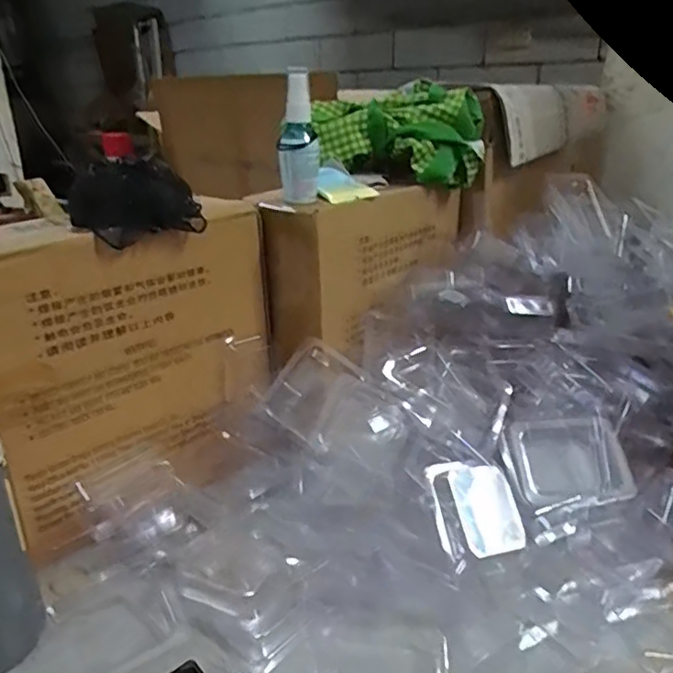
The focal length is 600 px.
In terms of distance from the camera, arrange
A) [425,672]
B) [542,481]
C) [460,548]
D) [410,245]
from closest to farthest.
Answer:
[425,672], [460,548], [542,481], [410,245]

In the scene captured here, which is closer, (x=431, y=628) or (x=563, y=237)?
(x=431, y=628)

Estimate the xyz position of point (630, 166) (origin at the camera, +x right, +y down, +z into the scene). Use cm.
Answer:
(46.0, -26.6, 94.4)

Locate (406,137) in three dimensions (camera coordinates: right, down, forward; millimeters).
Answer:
(79, -222, 676)

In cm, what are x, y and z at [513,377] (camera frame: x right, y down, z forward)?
(18.1, 4.2, 61.5)

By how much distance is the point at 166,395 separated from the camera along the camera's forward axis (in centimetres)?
56.9

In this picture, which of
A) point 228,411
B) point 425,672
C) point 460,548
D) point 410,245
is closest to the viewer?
point 425,672

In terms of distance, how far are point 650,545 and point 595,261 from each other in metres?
0.310

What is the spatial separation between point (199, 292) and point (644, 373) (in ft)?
1.586

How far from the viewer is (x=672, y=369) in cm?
65.2

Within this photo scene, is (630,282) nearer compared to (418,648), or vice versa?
(418,648)

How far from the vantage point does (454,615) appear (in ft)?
1.497

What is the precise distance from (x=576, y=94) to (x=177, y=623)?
80.9 cm

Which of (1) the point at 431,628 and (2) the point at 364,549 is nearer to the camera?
(1) the point at 431,628

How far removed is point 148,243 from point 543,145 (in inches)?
21.40

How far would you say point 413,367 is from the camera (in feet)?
1.979

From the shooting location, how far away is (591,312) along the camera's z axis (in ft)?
2.168

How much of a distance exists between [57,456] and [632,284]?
58.8cm

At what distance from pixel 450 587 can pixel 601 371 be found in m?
0.319

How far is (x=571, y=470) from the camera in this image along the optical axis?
55.5cm

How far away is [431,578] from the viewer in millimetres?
484

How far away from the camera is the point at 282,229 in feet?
1.985

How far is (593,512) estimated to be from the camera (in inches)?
20.07
